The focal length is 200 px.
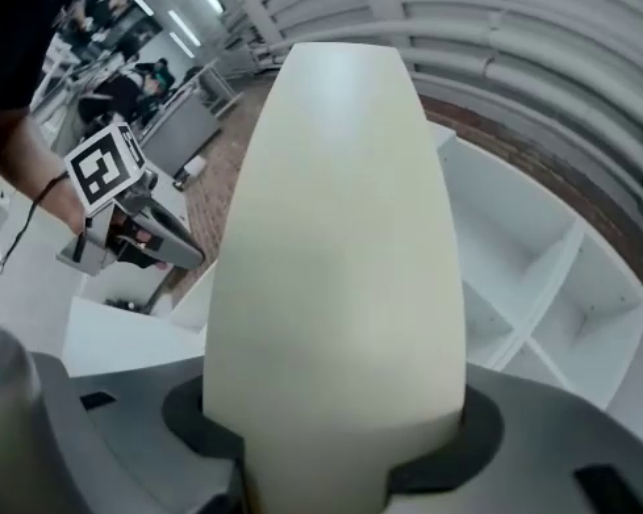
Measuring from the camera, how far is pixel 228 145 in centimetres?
170.5

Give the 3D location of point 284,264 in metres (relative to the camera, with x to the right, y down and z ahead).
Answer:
(-0.012, 0.003, 0.064)

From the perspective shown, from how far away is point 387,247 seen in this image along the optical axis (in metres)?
0.061

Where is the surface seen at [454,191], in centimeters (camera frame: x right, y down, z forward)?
(46.0, -22.3, 58.2)

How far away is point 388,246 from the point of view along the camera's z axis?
6.1 centimetres

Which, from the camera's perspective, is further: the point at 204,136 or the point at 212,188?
the point at 204,136

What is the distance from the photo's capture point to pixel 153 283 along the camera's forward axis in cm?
130.4

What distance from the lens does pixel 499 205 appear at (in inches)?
18.08

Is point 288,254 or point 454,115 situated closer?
point 288,254

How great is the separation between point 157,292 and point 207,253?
0.678m

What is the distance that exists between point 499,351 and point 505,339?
0.088ft

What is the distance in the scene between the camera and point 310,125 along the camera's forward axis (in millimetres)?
79

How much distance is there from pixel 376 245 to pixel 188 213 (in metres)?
1.881

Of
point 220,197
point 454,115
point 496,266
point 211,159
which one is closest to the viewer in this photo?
point 496,266

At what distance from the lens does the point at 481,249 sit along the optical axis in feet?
1.764

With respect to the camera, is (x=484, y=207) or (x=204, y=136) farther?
(x=204, y=136)

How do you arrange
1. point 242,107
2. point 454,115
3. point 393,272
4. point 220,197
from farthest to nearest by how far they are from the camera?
point 242,107 > point 220,197 > point 454,115 > point 393,272

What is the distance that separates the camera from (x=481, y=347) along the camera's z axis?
1.115 feet

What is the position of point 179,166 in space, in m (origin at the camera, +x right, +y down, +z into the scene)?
(-1.637, -1.003, 1.874)

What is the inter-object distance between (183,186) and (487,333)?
240.2 cm

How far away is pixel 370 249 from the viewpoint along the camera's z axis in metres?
0.062

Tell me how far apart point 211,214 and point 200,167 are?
701 millimetres

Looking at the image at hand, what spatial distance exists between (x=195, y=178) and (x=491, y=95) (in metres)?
2.401
